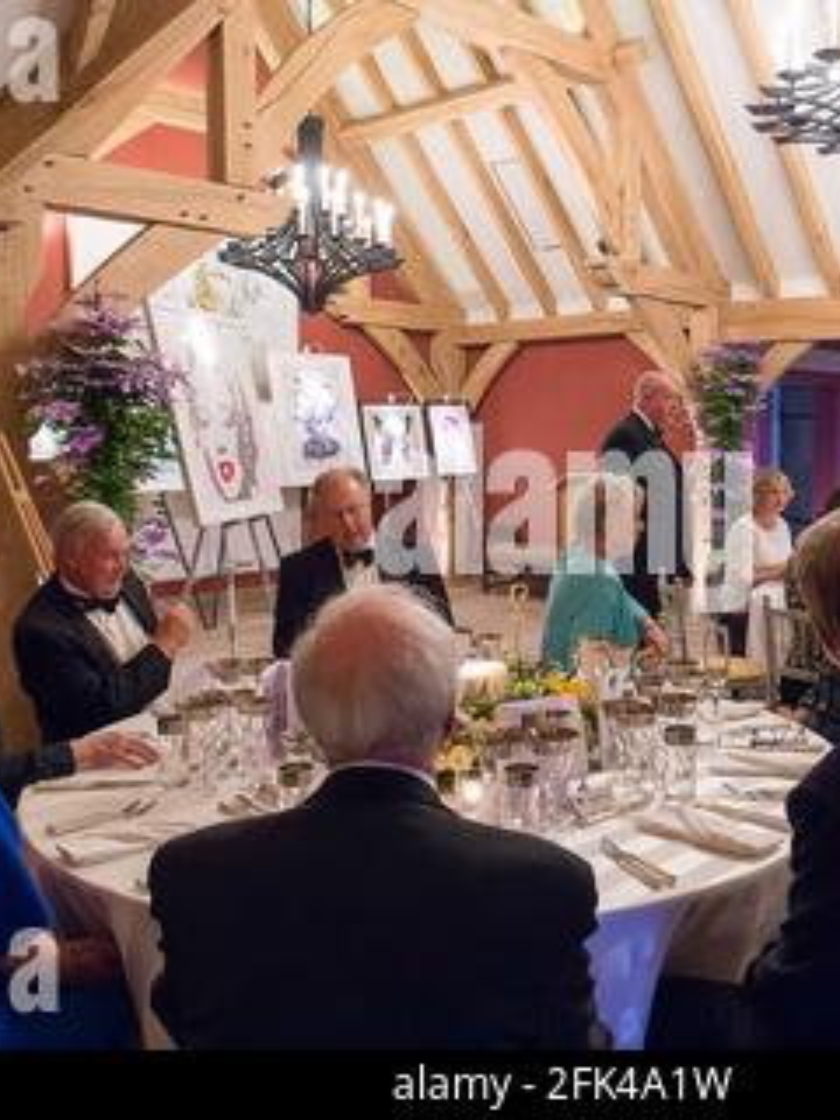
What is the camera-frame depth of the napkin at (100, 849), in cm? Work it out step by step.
Opposite edges: (54, 852), (160, 841)
Physical size parallel to the image plane ≈ 18.8 cm
Size in the image = √((160 - 54)² + (852 - 841)²) = 107 px
Focal length ≈ 1180 px
Distance from the camera = focal length · physical size / size in the image = 1180 · 18.8 / 107 = 207.3 cm
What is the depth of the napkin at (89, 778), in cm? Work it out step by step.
Opposite edges: (36, 784), (167, 777)
Physical size parallel to the image plane ≈ 28.1 cm
Size in the image = √((167 - 36)² + (784 - 777)²) = 131 px
Distance from the camera = focal length · physical size / size in the image = 1180 · 28.1 / 131 = 253.1 cm
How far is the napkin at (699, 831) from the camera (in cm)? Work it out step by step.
Opposite edges: (639, 811), (777, 852)
Physical size parallel to the image plane ≈ 26.3 cm
Size in the image = √((777 - 639)² + (852 - 811)²) = 144 px
Distance from the camera = focal length · physical size / size in the image = 1180 · 26.3 / 144 = 215.5 cm
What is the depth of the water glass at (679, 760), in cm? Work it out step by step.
Opposite edges: (679, 720), (679, 798)
Physical size parallel to the image plane ≈ 15.9 cm
Size in the image = 798 - 720 = 78 px
Distance from the camera = focal length · physical size / size in the image = 1180 · 15.9 / 78 = 240.5 cm
